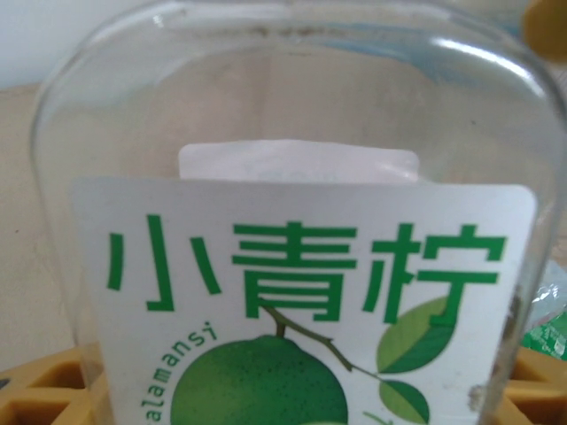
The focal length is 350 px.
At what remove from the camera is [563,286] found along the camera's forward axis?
29.5cm

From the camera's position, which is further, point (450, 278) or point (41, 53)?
point (41, 53)

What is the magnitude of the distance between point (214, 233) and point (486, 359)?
0.04 metres

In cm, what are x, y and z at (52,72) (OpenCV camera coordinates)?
(-34.3, -20.9, 51.5)

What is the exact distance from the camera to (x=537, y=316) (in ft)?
0.96

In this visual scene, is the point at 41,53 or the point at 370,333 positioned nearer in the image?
the point at 370,333

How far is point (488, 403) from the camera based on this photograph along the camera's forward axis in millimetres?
55

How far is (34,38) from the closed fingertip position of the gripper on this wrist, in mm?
584

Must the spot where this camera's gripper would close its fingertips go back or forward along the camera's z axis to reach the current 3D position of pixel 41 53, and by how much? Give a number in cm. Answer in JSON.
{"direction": "forward", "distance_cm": 40.0}

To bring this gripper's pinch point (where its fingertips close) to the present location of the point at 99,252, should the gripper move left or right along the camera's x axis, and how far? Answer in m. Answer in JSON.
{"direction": "left", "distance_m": 0.028}

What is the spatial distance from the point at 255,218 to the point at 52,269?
0.35 metres

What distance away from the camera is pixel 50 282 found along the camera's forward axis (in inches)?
12.46

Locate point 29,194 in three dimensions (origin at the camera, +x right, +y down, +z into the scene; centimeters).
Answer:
(-27.4, -1.7, 37.3)

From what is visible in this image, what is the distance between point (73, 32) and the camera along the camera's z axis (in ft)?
1.63

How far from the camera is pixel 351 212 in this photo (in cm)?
4.8

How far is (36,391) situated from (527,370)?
8.8cm

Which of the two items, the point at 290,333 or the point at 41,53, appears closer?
the point at 290,333

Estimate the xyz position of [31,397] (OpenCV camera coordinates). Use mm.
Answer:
(-42, 32, 58)

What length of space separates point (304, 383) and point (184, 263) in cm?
2.6

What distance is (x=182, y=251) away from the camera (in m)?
0.05

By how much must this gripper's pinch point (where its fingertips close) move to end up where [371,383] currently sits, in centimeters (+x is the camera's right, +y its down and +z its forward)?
(1.3, -0.8, -4.2)

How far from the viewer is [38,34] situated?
47.7cm

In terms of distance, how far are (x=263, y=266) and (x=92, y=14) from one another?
59.6 centimetres

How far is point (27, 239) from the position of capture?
0.34m

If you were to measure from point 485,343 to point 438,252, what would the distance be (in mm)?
15
